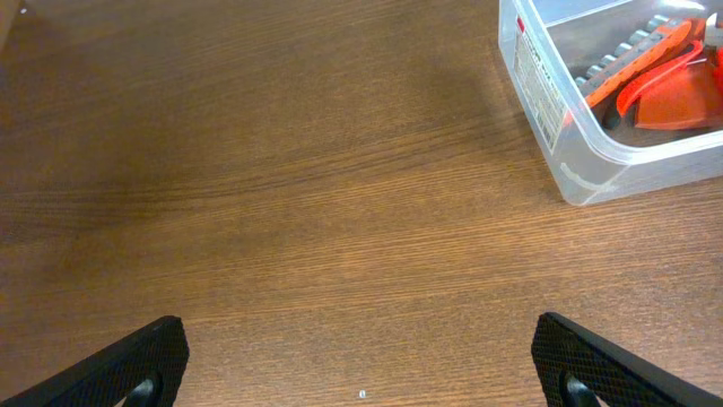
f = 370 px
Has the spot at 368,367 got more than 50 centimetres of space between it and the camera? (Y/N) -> N
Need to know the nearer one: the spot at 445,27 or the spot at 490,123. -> The spot at 490,123
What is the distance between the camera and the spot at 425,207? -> About 28.5 centimetres
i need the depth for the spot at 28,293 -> About 35.3 centimetres
